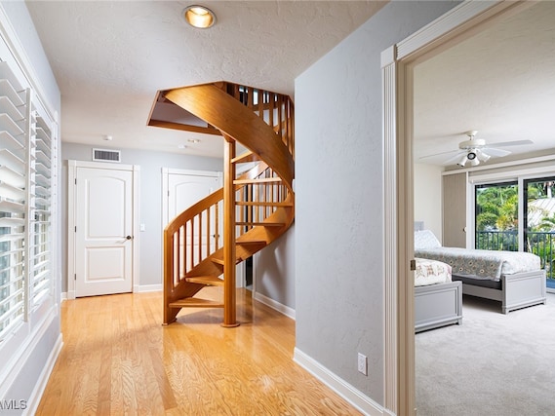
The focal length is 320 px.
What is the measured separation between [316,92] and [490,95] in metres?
1.98

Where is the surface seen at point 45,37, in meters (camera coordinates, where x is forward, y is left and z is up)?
(2.07, 1.51, 1.11)

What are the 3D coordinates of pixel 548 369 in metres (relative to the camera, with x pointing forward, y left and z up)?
(2.59, -2.13, -1.28)

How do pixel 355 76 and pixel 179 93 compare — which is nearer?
pixel 355 76

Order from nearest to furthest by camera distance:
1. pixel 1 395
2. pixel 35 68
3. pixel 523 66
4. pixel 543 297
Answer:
pixel 1 395, pixel 35 68, pixel 523 66, pixel 543 297

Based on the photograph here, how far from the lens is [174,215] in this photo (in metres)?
5.60

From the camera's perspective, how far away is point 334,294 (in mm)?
2258

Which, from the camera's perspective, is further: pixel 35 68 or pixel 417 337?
pixel 417 337

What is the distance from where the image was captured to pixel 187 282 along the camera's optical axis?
12.5 feet

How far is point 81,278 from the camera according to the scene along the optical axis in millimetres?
4908

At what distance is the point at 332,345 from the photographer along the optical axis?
2266 mm

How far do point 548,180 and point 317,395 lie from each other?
5.88 metres

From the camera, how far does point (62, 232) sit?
4849 mm

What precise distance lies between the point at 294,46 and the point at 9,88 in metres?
1.66

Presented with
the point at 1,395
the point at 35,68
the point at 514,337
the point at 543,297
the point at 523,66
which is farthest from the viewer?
the point at 543,297

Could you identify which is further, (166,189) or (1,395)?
(166,189)

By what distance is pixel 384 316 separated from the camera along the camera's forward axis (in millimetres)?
1801

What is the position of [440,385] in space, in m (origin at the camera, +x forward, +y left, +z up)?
(2.35, -1.17, -1.27)

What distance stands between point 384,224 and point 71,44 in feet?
7.71

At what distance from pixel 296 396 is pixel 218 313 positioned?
85.6 inches

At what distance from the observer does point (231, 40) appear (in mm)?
2150

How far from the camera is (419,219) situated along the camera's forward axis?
680 cm

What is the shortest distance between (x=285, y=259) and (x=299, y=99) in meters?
2.13
